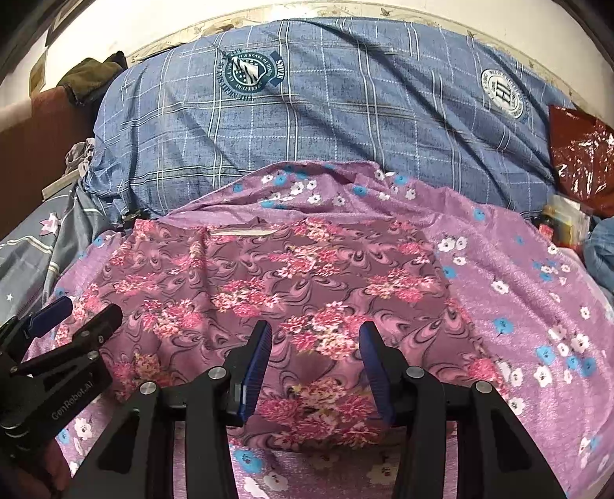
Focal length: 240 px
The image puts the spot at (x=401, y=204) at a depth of 14.4 in.
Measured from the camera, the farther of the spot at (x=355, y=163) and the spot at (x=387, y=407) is the spot at (x=355, y=163).
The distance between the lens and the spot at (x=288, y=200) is 16.0 in.
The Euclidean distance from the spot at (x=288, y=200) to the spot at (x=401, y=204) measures 7.3 in.
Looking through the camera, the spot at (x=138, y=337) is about 7.2 in away.
